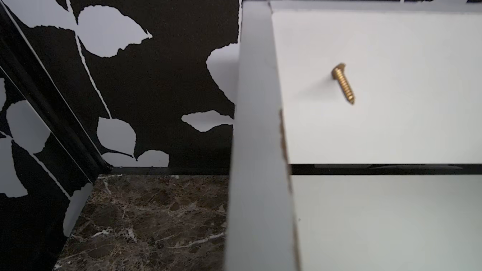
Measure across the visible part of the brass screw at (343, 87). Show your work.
True span: about 1.6 cm
Opposite edges: (337, 65), (348, 102)
Apparent span = sqrt((348 - 337)^2 + (102 - 65)^2) = 39 px
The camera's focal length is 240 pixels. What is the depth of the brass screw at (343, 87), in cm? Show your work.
Distance = focal length * true span / apparent span = 240 * 1.6 / 39 = 9.8 cm
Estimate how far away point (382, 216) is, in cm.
15.1
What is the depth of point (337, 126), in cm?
13.0
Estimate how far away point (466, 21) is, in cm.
9.6
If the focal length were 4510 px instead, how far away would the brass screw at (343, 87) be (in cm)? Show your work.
Distance = focal length * true span / apparent span = 4510 * 1.6 / 39 = 185.0 cm
